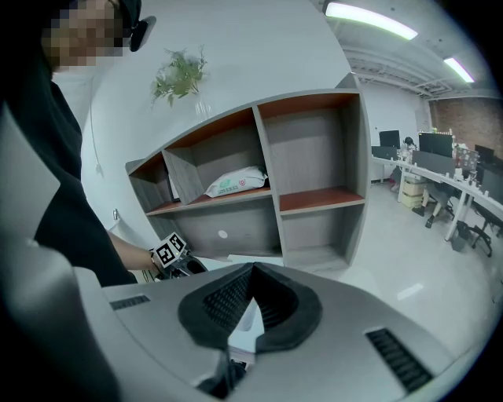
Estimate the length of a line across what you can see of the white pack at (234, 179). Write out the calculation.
Physical span ≈ 6.5 cm
Edges: (233, 171), (237, 193)
Apparent span = √((237 − 233)² + (193 − 171)²) = 22 px
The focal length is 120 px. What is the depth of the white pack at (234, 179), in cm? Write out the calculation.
Depth = focal length × physical span ÷ apparent span = 120 × 6.5 ÷ 22 = 35.5 cm
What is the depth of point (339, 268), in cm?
36.3
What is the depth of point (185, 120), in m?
0.370
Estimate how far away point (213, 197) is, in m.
0.375
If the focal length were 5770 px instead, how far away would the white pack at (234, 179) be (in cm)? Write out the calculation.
Depth = focal length × physical span ÷ apparent span = 5770 × 6.5 ÷ 22 = 1704.8 cm
